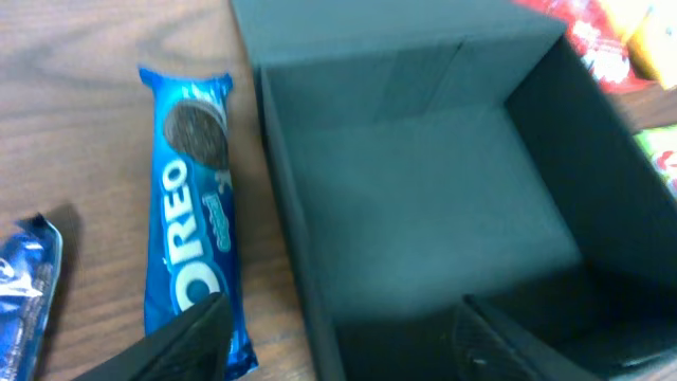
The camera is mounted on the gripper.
The off-center distance of the Oreo packet at pixel 194,259 from the gripper centerline is 7 cm to the left.
The Oreo packet at pixel 194,259 lies ahead of the gripper tips, along the gripper axis, by 7 cm.
